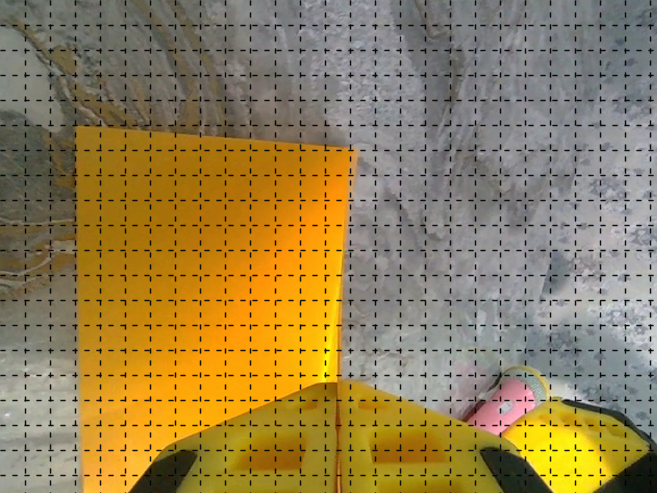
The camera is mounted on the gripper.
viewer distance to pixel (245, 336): 0.144 metres
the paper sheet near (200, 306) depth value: 0.129 metres
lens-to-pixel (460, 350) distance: 0.353 metres
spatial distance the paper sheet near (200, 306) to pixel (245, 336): 0.022 metres
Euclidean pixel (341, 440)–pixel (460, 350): 0.310 metres
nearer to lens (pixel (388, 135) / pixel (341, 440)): Pixel (341, 440)
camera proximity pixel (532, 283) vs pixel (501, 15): Pixel (501, 15)
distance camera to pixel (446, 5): 0.200 metres
